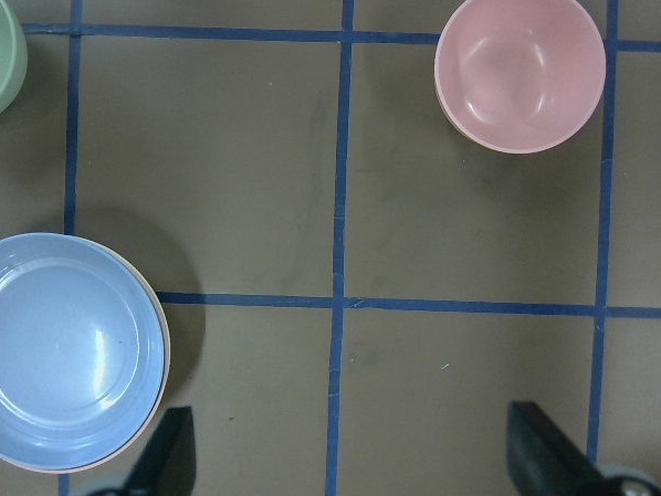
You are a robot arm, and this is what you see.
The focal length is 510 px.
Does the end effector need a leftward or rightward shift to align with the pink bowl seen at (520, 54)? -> Confirmed: right.
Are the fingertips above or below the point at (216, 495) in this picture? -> The fingertips appear above the point at (216, 495) in the picture.
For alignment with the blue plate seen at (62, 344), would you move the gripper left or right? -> Left!
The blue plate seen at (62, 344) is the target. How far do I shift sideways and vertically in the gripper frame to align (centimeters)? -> Go 23.8 cm left and 7.3 cm down.
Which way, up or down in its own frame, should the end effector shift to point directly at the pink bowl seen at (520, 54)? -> Move up.
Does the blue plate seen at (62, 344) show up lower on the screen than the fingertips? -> No.
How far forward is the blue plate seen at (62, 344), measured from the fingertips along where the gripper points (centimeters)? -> 30.0 cm forward.
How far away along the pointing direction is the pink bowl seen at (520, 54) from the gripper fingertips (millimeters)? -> 305 mm or so.
